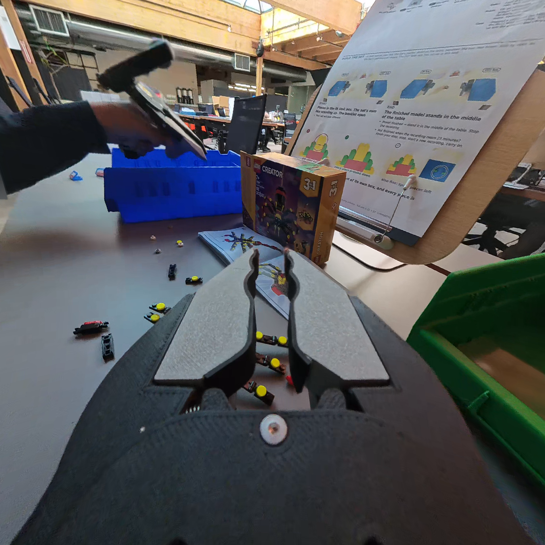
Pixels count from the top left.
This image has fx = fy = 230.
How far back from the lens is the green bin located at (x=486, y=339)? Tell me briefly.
It's roughly 26.5 cm from the lens.
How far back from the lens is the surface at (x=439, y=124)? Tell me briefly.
It's roughly 29.1 cm from the lens.
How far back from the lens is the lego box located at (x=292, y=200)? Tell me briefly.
It's roughly 33.4 cm from the lens.
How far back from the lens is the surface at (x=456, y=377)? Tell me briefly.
It's roughly 17.9 cm from the lens.
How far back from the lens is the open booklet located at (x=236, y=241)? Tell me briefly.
It's roughly 39.5 cm from the lens.
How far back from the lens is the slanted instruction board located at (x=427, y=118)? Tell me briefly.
It's roughly 30.0 cm from the lens.
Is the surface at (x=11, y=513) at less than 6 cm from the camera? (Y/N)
N.
